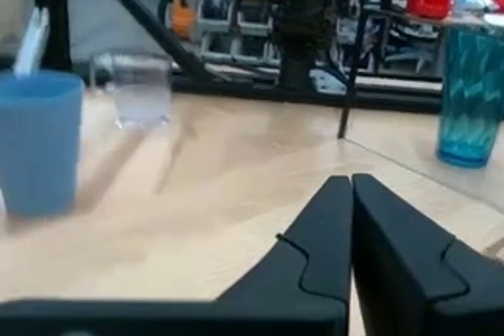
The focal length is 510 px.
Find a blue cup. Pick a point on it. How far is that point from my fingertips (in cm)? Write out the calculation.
Where the fingertips would meet: at (348, 195), depth ≈ 10.9 cm
Blue cup: at (27, 105), depth ≈ 37.4 cm
Forward = object depth - fingertip depth = 37.4 - 10.9 = 26.5 cm
Right of the fingertips ≈ -21.2 cm
Down from the fingertips ≈ -2.1 cm
Straight-line distance = √(forward² + right² + down²) = √(26.5² + (-21.2)² + (-2.1)²) = 34.0 cm
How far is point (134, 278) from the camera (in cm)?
29.1
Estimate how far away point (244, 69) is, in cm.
83.0
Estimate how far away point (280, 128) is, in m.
0.659
